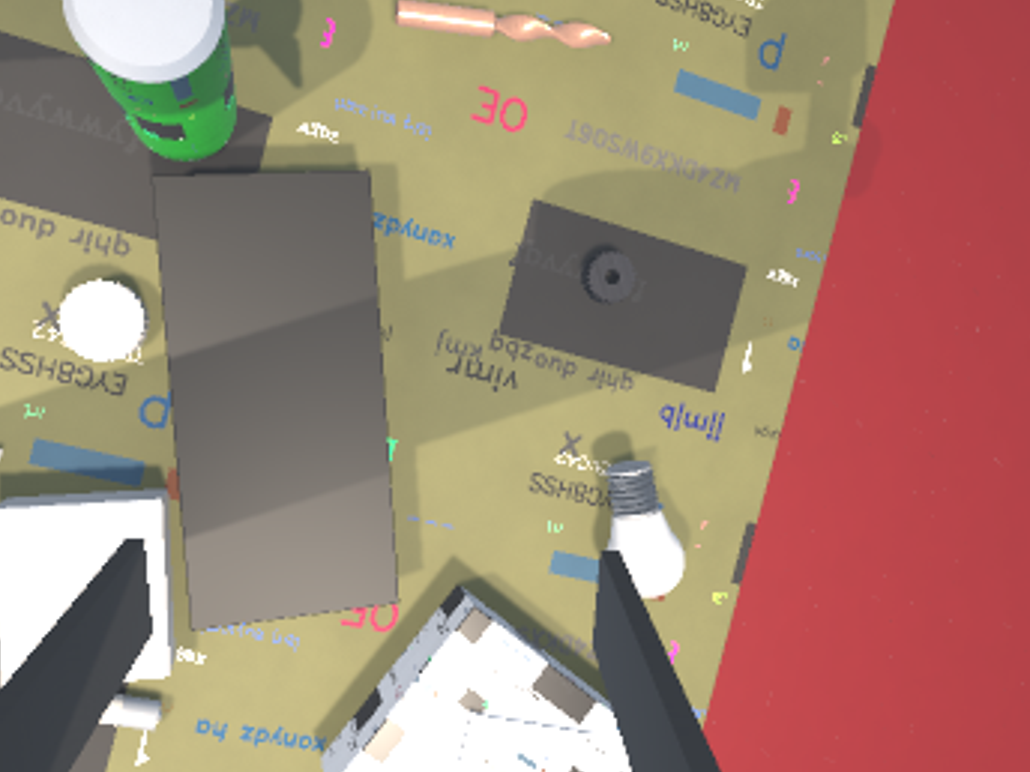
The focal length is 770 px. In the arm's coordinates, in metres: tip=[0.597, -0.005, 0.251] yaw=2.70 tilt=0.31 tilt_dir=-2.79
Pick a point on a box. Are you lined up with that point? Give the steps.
Box: at (276, 393)
Spot straight below the gripper: (299, 418)
Gap right in the picture ≈ -0.011 m
Gap up in the picture ≈ 0.011 m
Picture right, in the arm's axes = (cos(yaw), sin(yaw)) = (cos(2.70), sin(2.70)) = (-0.904, 0.427)
Picture up, in the arm's axes = (-sin(yaw), cos(yaw)) = (-0.427, -0.904)
Move = gap right × picture right + gap up × picture up = -0.011 × (-0.904, 0.427) + 0.011 × (-0.427, -0.904) = (0.005, -0.015) m
Target = tip + move = (0.597, -0.005) + (0.005, -0.015) = (0.602, -0.020) m
Distance to move = √(0.005² + (-0.015)²) = 0.016 m
Lined up (within 0.02 m)? 0.016 < 0.02, so yes
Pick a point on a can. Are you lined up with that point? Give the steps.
Can: at (154, 37)
Spot straight below the gripper: (299, 418)
Gap right in the picture ≈ -0.054 m
Gap up in the picture ≈ 0.140 m
Picture right, in the arm's axes = (cos(yaw), sin(yaw)) = (cos(2.70), sin(2.70)) = (-0.904, 0.427)
Picture up, in the arm's axes = (-sin(yaw), cos(yaw)) = (-0.427, -0.904)
Move = gap right × picture right + gap up × picture up = -0.054 × (-0.904, 0.427) + 0.140 × (-0.427, -0.904) = (-0.011, -0.150) m
Target = tip + move = (0.597, -0.005) + (-0.011, -0.150) = (0.586, -0.155) m
Distance to move = √((-0.011)² + (-0.150)²) = 0.150 m
Lined up (within 0.02 m)? 0.150 ≥ 0.02, so no
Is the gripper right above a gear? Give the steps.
Gear: at (618, 276)
Spot straight below the gripper: (299, 418)
Gap right in the picture ≈ 0.177 m
Gap up in the picture ≈ 0.076 m
Picture right, in the arm's axes = (cos(yaw), sin(yaw)) = (cos(2.70), sin(2.70)) = (-0.904, 0.427)
Picture up, in the arm's axes = (-sin(yaw), cos(yaw)) = (-0.427, -0.904)
Move = gap right × picture right + gap up × picture up = 0.177 × (-0.904, 0.427) + 0.076 × (-0.427, -0.904) = (-0.192, 0.007) m
Target = tip + move = (0.597, -0.005) + (-0.192, 0.007) = (0.405, 0.002) m
Distance to move = √((-0.192)² + 0.007²) = 0.192 m
Lined up (within 0.02 m)? 0.192 ≥ 0.02, so no
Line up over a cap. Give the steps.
Cap: at (103, 321)
Spot straight below the gripper: (299, 418)
Gap right in the picture ≈ -0.093 m
Gap up in the picture ≈ 0.045 m
Picture right, in the arm's axes = (cos(yaw), sin(yaw)) = (cos(2.70), sin(2.70)) = (-0.904, 0.427)
Picture up, in the arm's axes = (-sin(yaw), cos(yaw)) = (-0.427, -0.904)
Move = gap right × picture right + gap up × picture up = -0.093 × (-0.904, 0.427) + 0.045 × (-0.427, -0.904) = (0.065, -0.080) m
Target = tip + move = (0.597, -0.005) + (0.065, -0.080) = (0.662, -0.085) m
Distance to move = √(0.065² + (-0.080)²) = 0.103 m
Lined up already (within 0.02 m)? 0.103 ≥ 0.02, so no
